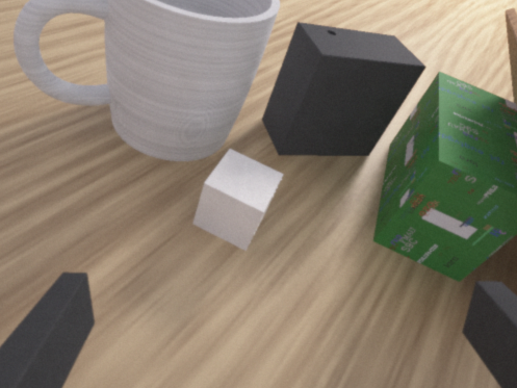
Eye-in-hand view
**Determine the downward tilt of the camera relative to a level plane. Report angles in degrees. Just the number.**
43

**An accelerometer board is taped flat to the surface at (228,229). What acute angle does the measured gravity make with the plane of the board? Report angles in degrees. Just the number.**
0

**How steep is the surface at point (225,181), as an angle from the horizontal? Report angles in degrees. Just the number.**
0

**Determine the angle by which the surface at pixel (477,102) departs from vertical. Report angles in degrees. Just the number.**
90

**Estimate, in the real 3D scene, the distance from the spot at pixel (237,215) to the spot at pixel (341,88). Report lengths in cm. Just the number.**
9.4

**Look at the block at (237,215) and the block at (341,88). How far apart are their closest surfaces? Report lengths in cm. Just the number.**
4.8

